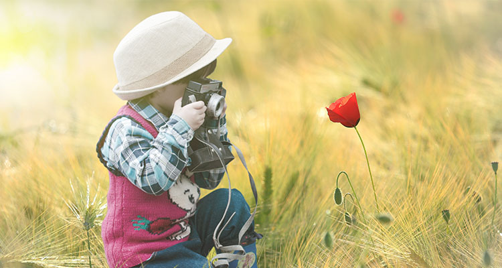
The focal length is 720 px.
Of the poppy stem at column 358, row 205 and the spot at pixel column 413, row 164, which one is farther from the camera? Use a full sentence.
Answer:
Ranking the spot at pixel column 413, row 164 and the poppy stem at column 358, row 205 by depth, the farther comes out as the spot at pixel column 413, row 164.
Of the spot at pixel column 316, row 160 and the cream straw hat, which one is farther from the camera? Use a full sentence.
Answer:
Ranking the cream straw hat and the spot at pixel column 316, row 160 by depth, the farther comes out as the spot at pixel column 316, row 160.
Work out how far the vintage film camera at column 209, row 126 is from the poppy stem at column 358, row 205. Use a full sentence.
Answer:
The Euclidean distance from the vintage film camera at column 209, row 126 to the poppy stem at column 358, row 205 measures 0.35 meters.
